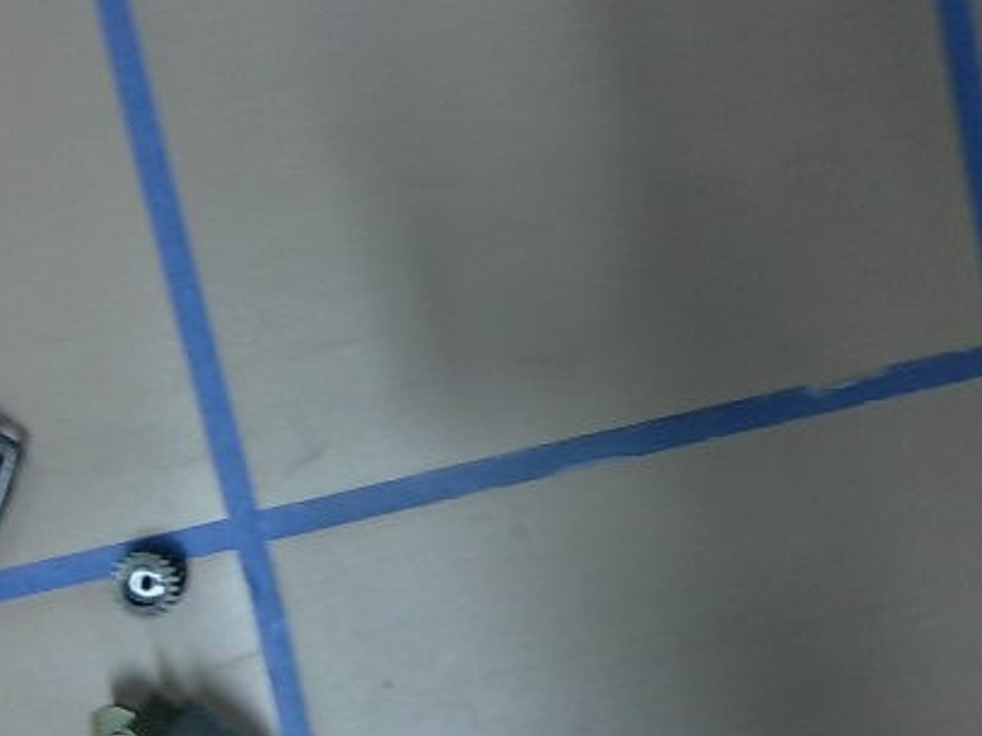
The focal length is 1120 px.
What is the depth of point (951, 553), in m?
0.35
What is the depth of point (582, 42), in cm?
33.1
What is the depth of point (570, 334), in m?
0.34
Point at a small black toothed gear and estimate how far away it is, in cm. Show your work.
Position in the image: (153, 577)
Opposite edges: (119, 583), (184, 583)
Apparent size = 184 - 119 = 65 px
True size ≈ 2.0 cm
Distance = focal length * true size / apparent size = 1120 * 2.0 / 65 = 34.5 cm
